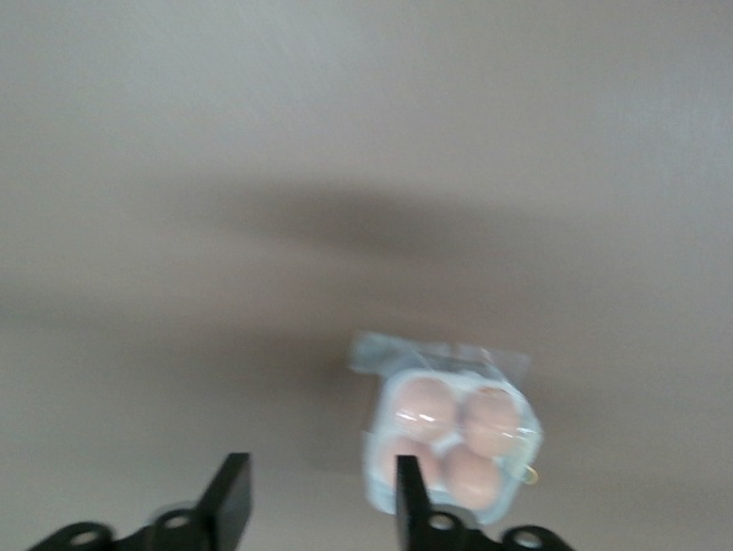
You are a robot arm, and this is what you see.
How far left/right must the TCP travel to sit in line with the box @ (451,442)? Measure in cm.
right by 8.0
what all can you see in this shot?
A clear-wrapped pale tray holding round pinkish-brown egg-like items on a plain grey surface, plus two black gripper fingers.
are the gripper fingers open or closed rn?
Open, with a gap between them
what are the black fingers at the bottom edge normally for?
They're for gripping and picking up objects.
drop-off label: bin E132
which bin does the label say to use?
Bin E132
